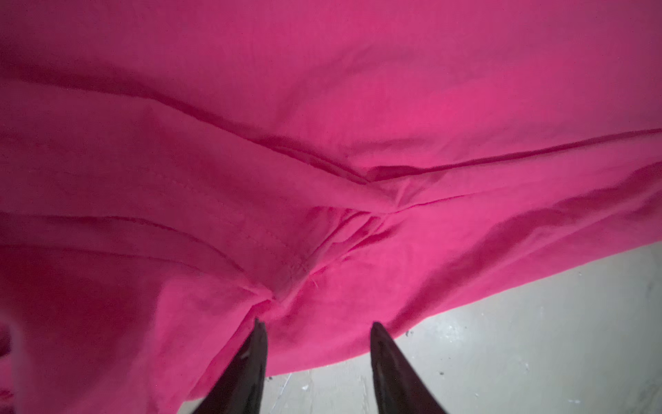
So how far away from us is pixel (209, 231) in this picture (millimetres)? Around 127 millimetres.
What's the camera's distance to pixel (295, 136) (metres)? The camera is 0.131 metres from pixel (295, 136).
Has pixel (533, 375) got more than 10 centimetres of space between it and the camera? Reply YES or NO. YES
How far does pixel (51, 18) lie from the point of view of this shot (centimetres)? The depth is 10.0 centimetres.
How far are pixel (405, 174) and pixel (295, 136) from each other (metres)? Best guess: 0.072 metres.
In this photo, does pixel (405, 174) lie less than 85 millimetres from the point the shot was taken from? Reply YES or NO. NO
